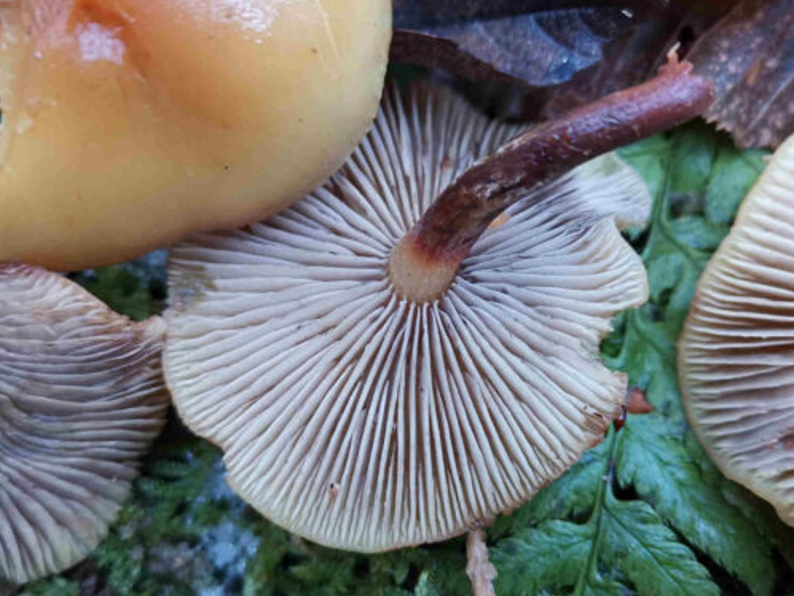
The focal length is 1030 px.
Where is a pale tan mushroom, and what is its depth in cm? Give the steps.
Position in the image: (423, 319)
Endpoints: (231, 472), (710, 90)
Apparent span = √((710 - 231)² + (472 - 90)²) = 613 px
Physical span ≈ 6.1 cm
Depth = focal length · physical span / apparent span = 1030 · 6.1 / 613 = 10.2 cm
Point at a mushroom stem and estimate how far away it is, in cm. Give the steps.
Position in the image: (536, 168)
Endpoints: (389, 270), (692, 69)
Apparent span = √((692 - 389)² + (270 - 69)²) = 364 px
Physical span ≈ 3.3 cm
Depth = focal length · physical span / apparent span = 1030 · 3.3 / 364 = 9.3 cm
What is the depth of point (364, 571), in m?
0.114
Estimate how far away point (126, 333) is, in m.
0.104
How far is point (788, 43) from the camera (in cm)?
11.9
